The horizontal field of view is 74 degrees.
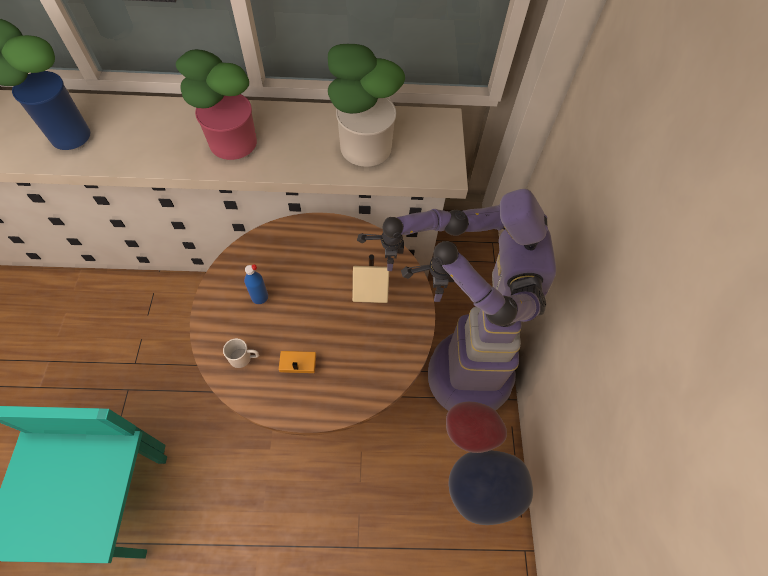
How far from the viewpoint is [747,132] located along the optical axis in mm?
1073

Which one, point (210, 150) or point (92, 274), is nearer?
point (210, 150)

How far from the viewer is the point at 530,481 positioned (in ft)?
6.604

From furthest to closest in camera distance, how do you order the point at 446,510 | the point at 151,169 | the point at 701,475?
1. the point at 446,510
2. the point at 151,169
3. the point at 701,475

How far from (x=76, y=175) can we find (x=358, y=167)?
1.173 metres

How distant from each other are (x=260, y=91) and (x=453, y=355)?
1.537 meters

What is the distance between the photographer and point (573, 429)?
6.323 ft

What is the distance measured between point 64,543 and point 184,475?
22.83 inches

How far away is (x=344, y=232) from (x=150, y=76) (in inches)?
47.19

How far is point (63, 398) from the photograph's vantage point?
2.578 meters

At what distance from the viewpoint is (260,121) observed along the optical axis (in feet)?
7.602

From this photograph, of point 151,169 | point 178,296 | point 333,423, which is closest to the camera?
point 333,423

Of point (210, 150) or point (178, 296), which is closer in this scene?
point (210, 150)

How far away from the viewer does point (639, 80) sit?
4.992ft

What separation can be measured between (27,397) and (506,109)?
2830 millimetres

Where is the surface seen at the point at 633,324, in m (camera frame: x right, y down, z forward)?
(0.737, 0.108, 1.512)

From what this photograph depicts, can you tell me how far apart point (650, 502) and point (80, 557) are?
194.7 centimetres

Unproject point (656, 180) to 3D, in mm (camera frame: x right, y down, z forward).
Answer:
(753, -297, 1413)

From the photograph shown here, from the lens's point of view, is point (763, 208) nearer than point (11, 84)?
Yes

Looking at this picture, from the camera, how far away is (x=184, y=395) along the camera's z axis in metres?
2.608

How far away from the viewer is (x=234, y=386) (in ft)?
6.115

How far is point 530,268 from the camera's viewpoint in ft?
5.127

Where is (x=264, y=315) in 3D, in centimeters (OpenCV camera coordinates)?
(-46.8, 10.8, 200.6)
